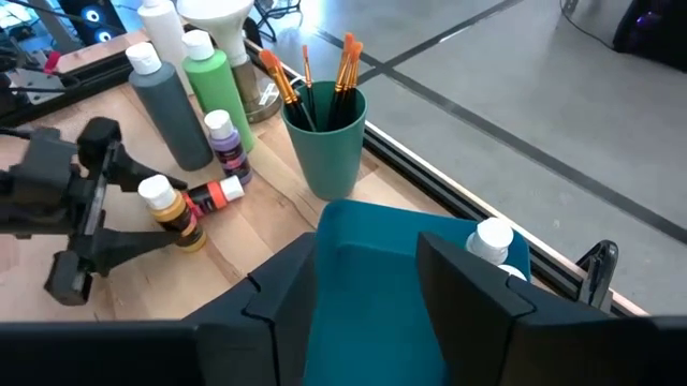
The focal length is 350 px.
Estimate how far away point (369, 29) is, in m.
2.369
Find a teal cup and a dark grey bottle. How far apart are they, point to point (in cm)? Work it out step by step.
Teal cup: at (325, 139), depth ≈ 32.7 cm
Dark grey bottle: at (166, 107), depth ≈ 39.6 cm
Offset across the image ≈ 19.0 cm
Depth offset = 39.6 - 32.7 = 6.9 cm
Straight-line distance = sqrt(offset across the image^2 + depth offset^2) = sqrt(19.0^2 + 6.9^2) = 20.2 cm
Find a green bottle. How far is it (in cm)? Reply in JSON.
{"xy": [220, 91], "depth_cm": 40.2}
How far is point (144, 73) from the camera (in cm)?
37.1
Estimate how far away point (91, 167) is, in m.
0.356
